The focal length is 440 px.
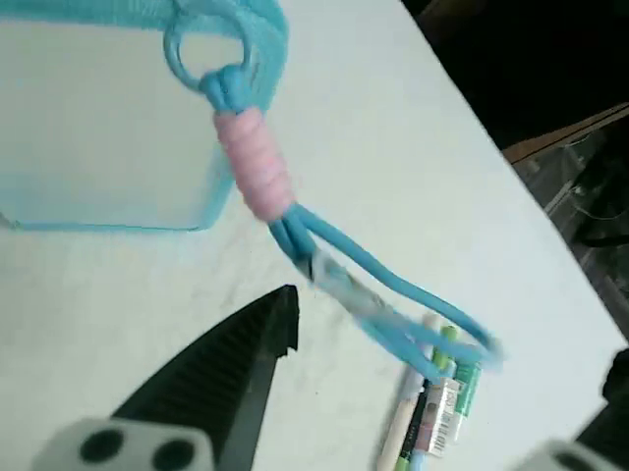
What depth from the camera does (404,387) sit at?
0.35m

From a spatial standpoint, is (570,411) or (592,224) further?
(592,224)

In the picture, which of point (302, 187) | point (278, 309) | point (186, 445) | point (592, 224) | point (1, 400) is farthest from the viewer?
point (592, 224)

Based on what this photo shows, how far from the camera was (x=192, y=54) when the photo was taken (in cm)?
34.9

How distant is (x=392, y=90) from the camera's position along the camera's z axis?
0.42 meters

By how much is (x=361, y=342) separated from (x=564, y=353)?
0.23 metres

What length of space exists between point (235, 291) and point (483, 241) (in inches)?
9.58

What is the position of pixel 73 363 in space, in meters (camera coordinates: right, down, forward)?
(-0.150, 0.077, 0.267)

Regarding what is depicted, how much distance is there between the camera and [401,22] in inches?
17.39

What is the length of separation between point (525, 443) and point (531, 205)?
0.750 ft

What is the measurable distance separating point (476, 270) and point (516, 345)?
0.08 meters

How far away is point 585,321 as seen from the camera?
456 millimetres

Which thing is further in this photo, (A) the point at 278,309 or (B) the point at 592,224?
(B) the point at 592,224

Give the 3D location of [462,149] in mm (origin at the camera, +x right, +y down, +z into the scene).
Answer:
(137, -85, 439)

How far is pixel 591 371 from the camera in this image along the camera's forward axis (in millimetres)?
446

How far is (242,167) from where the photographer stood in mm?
131

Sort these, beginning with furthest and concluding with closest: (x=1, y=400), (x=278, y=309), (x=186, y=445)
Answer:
1. (x=1, y=400)
2. (x=278, y=309)
3. (x=186, y=445)

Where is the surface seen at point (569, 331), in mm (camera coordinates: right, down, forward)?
(246, 95, 445)

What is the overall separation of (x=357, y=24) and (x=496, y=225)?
0.23m

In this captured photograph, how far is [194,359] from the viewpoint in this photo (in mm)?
103

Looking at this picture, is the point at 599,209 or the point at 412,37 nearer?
the point at 412,37

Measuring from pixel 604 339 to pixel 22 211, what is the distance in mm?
529

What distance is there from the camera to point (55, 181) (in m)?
0.29
